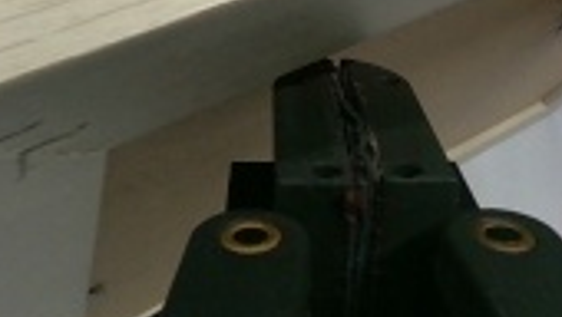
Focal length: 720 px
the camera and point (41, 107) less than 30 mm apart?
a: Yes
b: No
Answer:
b: No
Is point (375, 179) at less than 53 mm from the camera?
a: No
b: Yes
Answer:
a: No
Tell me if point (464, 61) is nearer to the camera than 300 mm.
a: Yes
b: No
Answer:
a: Yes
